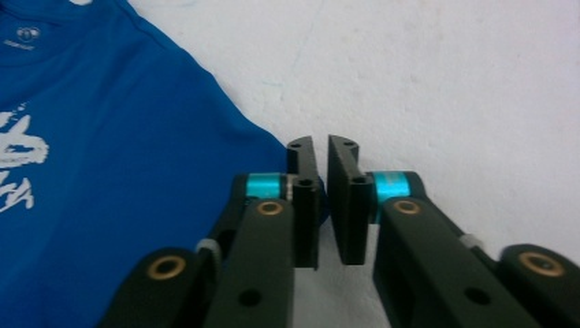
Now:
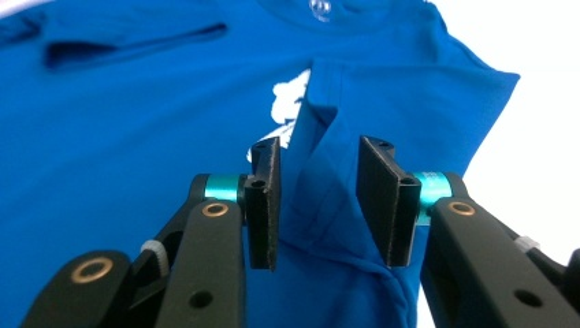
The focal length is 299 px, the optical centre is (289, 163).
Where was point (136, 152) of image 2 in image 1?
out of view
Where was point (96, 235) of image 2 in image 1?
out of view
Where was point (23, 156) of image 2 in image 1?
out of view
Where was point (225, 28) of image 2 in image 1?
out of view
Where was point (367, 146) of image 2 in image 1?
on the gripper
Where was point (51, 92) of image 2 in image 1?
out of view
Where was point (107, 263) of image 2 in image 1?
on the gripper
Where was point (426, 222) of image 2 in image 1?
on the gripper
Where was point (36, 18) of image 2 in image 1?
out of view
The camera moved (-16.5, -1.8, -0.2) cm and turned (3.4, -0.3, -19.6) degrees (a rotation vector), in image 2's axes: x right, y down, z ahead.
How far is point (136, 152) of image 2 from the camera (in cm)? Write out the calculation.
Same point in image 1: out of view, so can't triangulate
Depth by eye ≈ 14.8 cm
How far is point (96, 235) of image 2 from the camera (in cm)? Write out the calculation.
Same point in image 1: out of view, so can't triangulate
Depth by eye ≈ 12.4 cm
